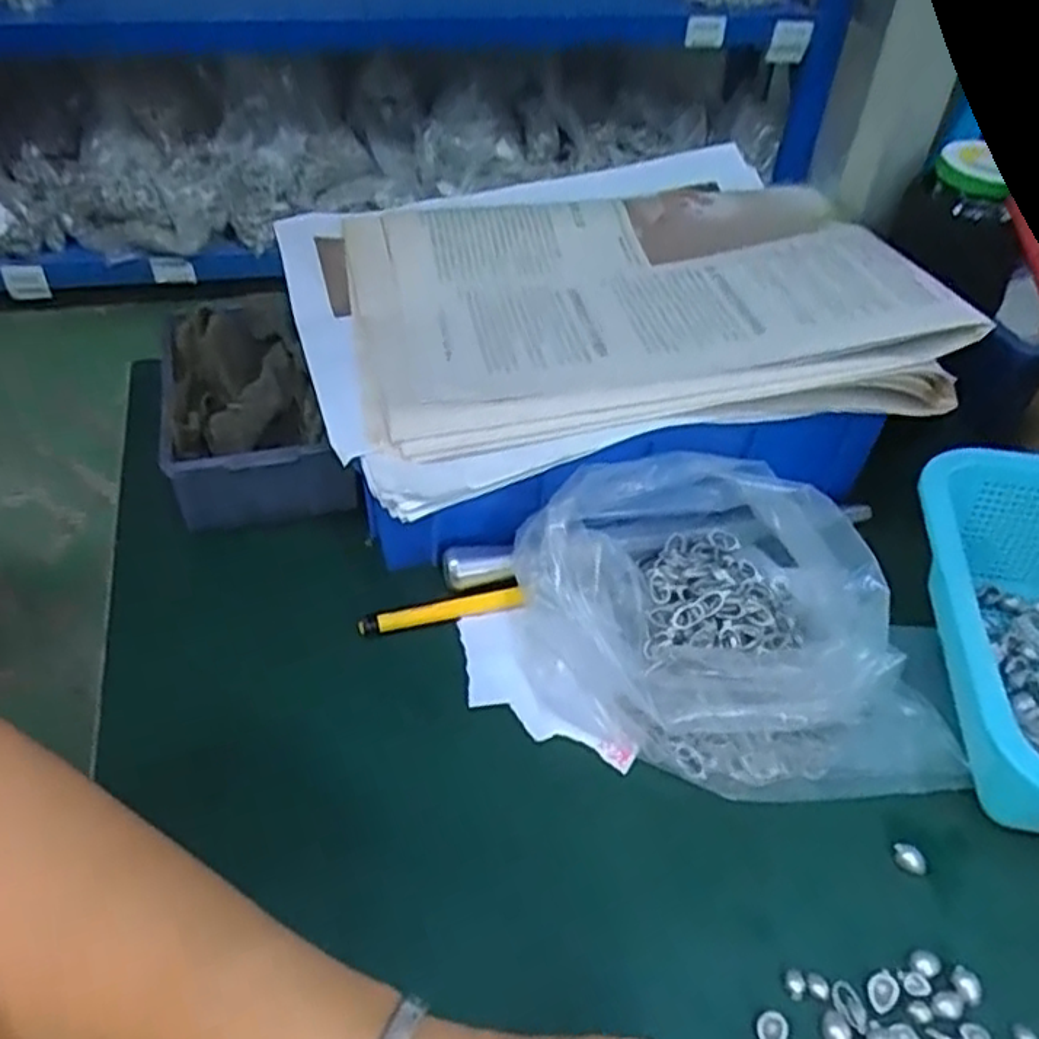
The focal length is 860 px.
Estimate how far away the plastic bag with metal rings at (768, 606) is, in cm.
38.3
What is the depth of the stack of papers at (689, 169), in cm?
45.1
